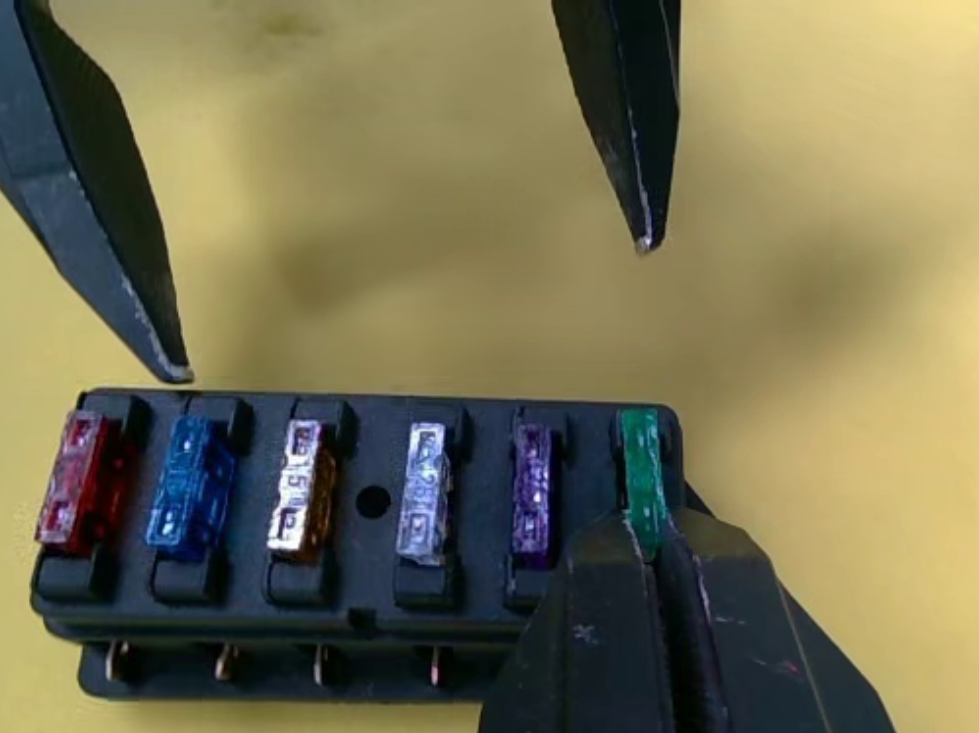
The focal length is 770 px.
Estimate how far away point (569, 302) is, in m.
0.15
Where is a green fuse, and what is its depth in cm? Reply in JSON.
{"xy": [638, 422], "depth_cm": 11.2}
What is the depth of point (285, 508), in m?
0.11
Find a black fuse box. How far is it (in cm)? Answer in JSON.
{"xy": [358, 622], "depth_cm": 10.8}
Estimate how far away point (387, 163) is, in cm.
16.4
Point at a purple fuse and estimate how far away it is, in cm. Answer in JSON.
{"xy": [532, 439], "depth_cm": 11.4}
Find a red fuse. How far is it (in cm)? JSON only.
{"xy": [83, 500], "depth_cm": 10.6}
